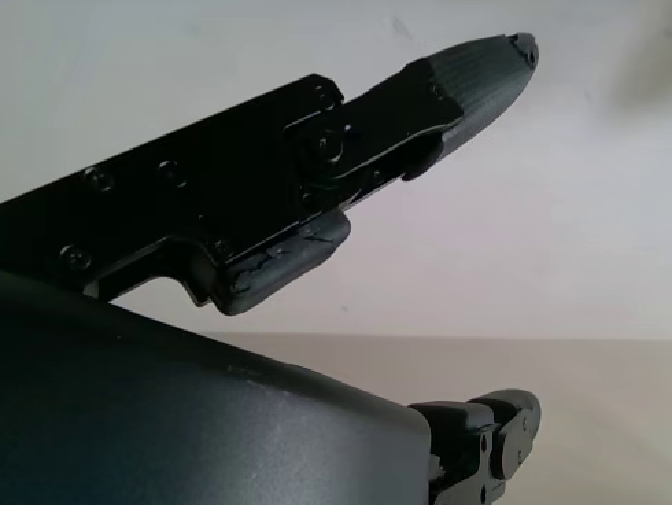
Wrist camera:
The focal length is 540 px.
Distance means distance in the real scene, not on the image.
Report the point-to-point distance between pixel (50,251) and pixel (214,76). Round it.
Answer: The real-world distance between pixel (50,251) and pixel (214,76) is approximately 12 in.
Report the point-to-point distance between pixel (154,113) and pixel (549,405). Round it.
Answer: The real-world distance between pixel (154,113) and pixel (549,405) is approximately 24 in.
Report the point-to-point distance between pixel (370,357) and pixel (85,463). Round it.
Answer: The real-world distance between pixel (370,357) and pixel (85,463) is approximately 27 in.
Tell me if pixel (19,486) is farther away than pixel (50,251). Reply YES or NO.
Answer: NO.
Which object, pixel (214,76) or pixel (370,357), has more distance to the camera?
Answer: Comparing how far pixel (214,76) and pixel (370,357) are from the camera, the farther is pixel (370,357).
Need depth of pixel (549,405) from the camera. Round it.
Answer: Pixel (549,405) is at a depth of 28 in.
